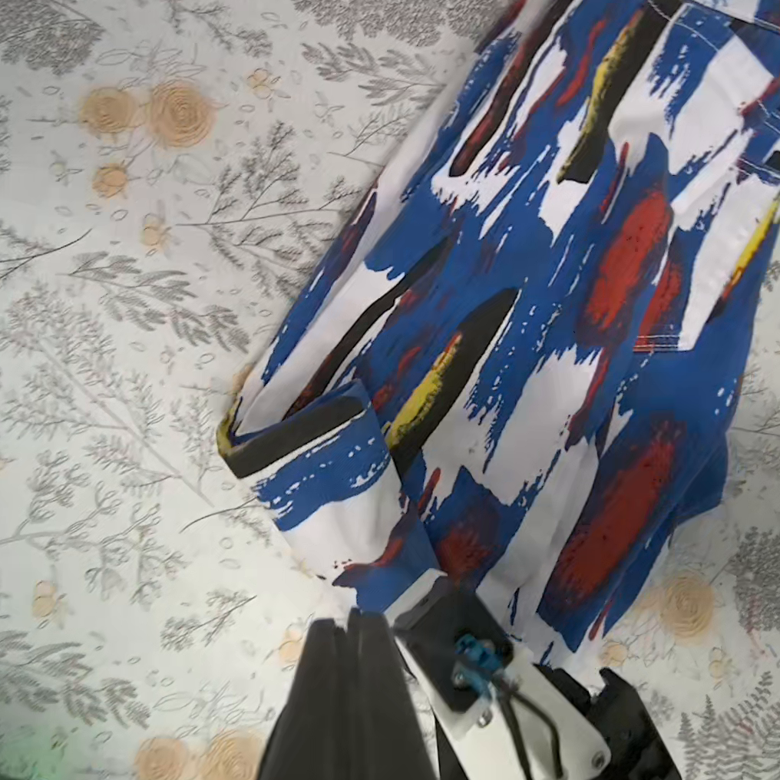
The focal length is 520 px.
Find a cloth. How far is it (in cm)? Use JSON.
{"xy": [477, 425], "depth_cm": 31.1}
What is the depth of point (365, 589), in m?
0.249
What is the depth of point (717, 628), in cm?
33.5
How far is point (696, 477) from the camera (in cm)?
33.2
